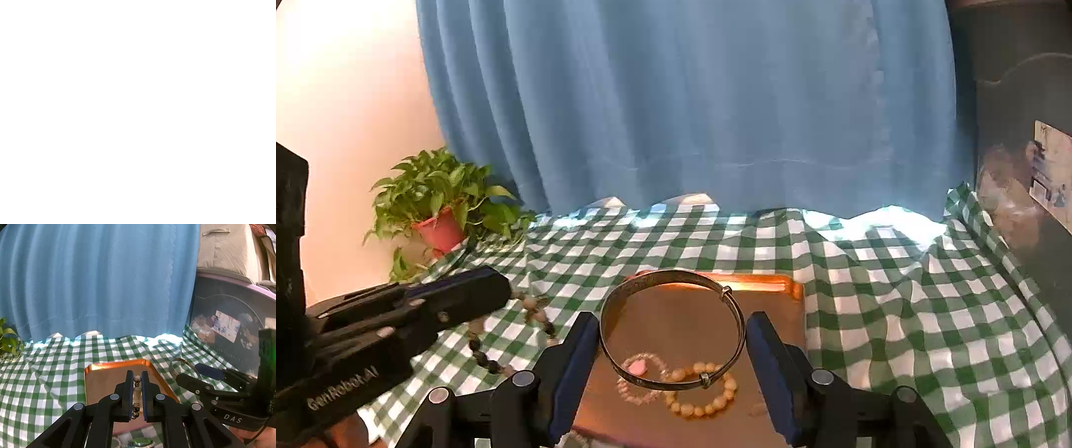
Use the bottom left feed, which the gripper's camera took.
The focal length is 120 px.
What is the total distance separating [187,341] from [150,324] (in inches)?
11.40

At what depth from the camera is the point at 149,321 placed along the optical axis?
0.575 m

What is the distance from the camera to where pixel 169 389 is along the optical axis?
0.327 meters

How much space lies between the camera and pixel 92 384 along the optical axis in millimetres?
327

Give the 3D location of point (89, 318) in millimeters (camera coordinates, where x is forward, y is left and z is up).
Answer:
(550, 242, 92)

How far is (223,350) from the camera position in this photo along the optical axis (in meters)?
0.478

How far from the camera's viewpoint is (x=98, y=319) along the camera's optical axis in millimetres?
560

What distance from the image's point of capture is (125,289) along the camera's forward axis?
1.550ft

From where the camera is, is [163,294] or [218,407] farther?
[163,294]

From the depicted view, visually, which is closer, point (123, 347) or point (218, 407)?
point (218, 407)

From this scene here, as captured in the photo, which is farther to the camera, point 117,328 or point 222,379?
point 117,328

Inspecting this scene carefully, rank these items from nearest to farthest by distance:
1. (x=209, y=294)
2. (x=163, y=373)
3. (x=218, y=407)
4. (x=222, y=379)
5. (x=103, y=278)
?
1. (x=218, y=407)
2. (x=222, y=379)
3. (x=163, y=373)
4. (x=103, y=278)
5. (x=209, y=294)

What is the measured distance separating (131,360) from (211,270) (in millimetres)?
566

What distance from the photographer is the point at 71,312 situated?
0.458 meters

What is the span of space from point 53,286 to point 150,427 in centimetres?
63.9

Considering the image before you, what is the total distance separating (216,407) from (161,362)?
0.403 metres

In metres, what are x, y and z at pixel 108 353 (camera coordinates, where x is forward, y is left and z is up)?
(0.479, 0.124, -0.073)

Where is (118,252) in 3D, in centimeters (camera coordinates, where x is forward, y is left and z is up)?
(38.7, 7.8, 34.2)

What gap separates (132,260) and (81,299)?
0.923ft

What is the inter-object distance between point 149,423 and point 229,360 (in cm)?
48.7

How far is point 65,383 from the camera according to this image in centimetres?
30.2

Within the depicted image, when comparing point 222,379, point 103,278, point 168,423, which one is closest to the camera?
point 168,423

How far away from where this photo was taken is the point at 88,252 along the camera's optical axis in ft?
1.252
